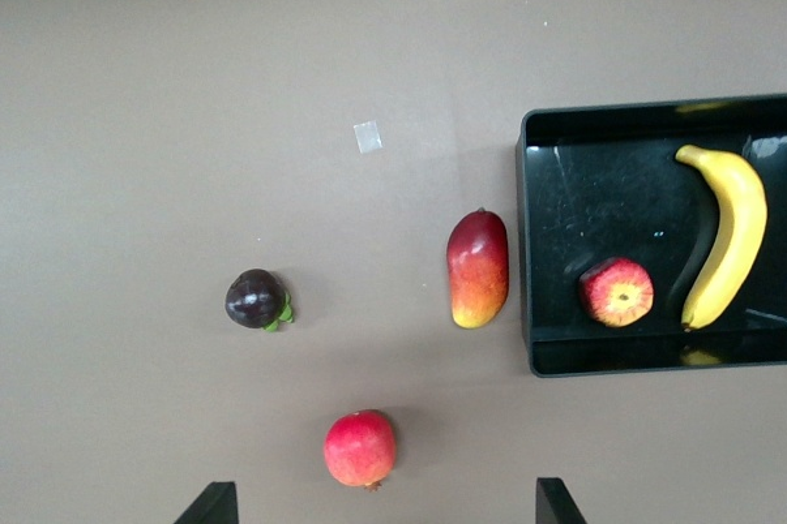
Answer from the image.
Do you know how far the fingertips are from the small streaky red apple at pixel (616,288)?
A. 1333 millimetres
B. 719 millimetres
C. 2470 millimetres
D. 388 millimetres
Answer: D
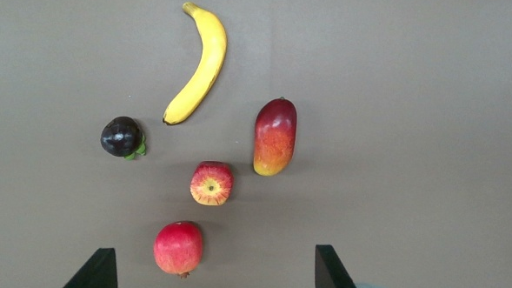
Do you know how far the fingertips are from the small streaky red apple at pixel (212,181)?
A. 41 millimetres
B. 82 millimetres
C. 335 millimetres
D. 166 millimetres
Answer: C
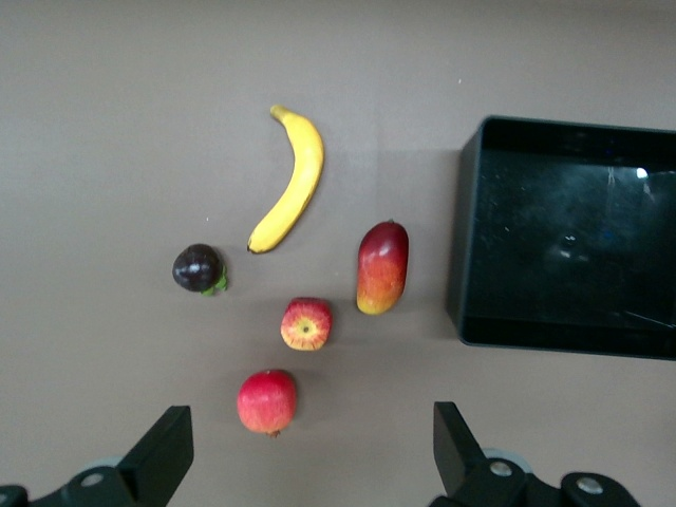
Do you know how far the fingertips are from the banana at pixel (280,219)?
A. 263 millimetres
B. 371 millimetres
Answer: B
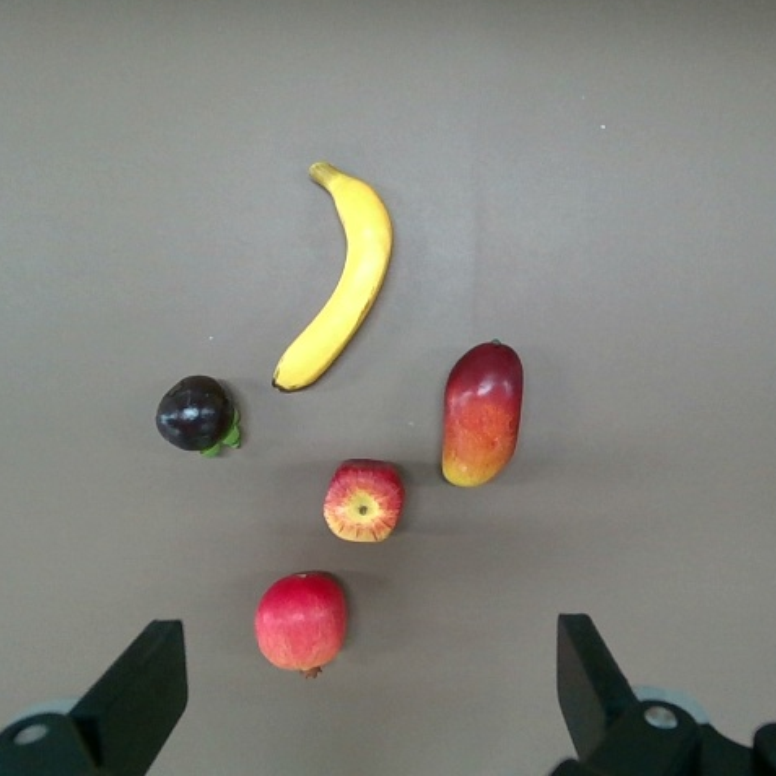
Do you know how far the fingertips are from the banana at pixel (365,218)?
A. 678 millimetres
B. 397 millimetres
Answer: B
